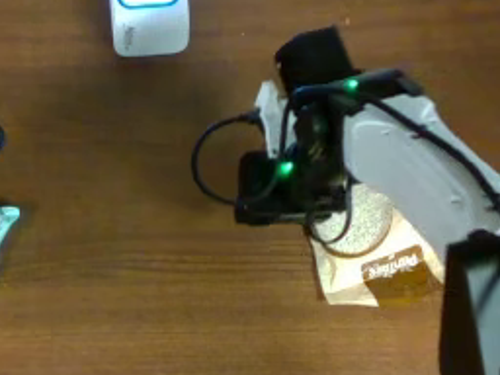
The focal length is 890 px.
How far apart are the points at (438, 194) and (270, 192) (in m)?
0.284
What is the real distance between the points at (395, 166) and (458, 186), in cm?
6.3
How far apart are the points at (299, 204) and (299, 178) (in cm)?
3.9
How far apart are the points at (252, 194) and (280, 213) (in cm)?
3.2
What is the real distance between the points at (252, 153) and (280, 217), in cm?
6.7
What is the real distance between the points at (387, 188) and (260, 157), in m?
0.223
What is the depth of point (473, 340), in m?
0.515
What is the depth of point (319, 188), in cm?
80.4
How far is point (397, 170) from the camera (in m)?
0.620
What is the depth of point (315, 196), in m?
0.819
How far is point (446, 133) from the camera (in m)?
0.621
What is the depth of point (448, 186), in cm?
56.9
